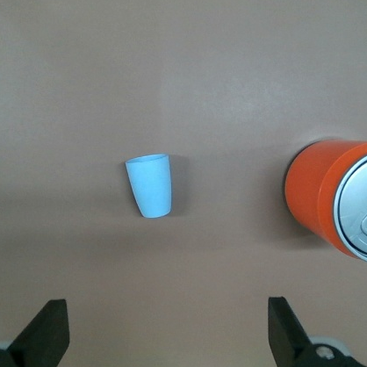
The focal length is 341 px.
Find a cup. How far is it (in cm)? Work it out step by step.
Position in the image: (149, 187)
Edge pixels: (131, 191), (172, 182)
Size in the image = sqrt((172 - 131)^2 + (191 - 182)^2) = 42 px
Physical size ≈ 7.6 cm
Depth = focal length * physical size / size in the image = 341 * 7.6 / 42 = 61.7 cm
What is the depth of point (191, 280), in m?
0.685
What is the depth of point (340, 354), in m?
0.104
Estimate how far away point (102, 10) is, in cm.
61.1
